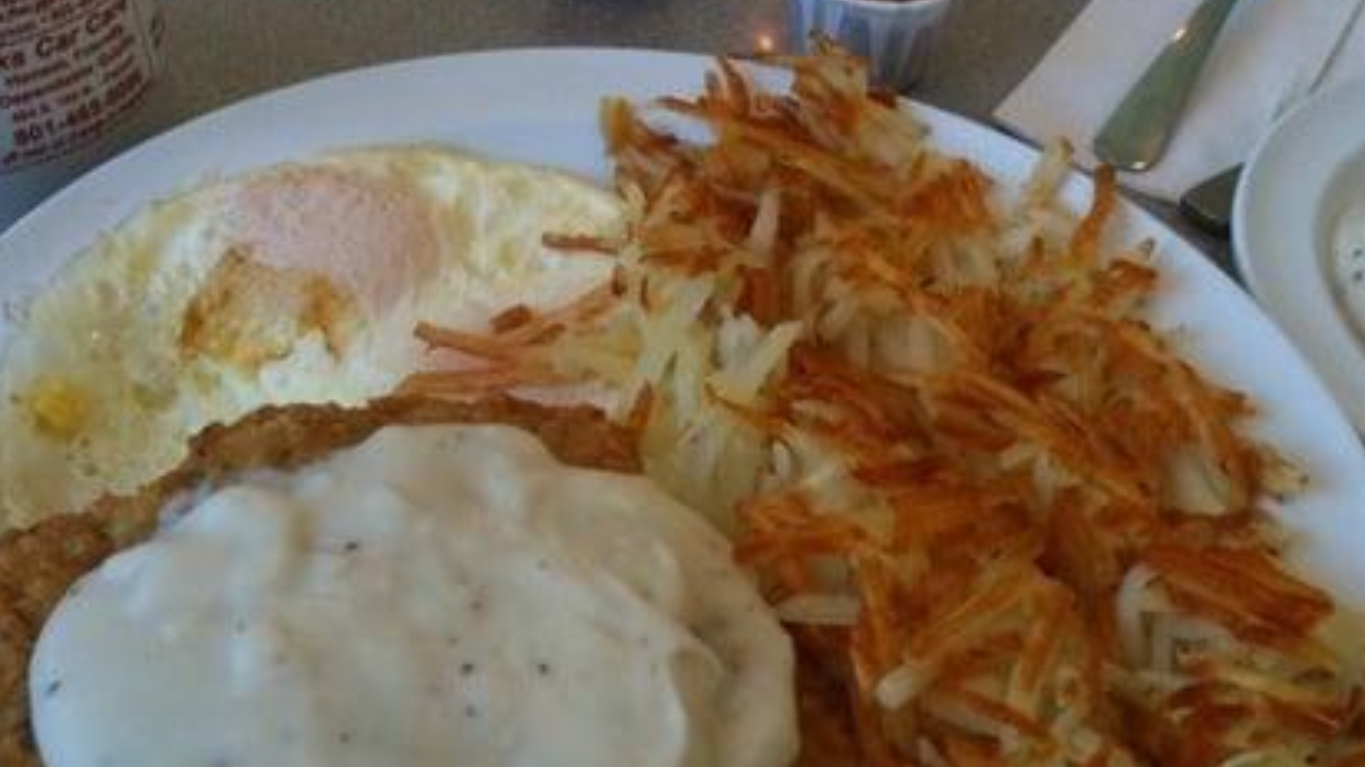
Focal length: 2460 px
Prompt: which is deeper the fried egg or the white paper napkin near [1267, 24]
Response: The white paper napkin

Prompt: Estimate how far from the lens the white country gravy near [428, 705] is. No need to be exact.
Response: 38 centimetres

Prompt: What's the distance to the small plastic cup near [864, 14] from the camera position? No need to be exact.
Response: 55 centimetres

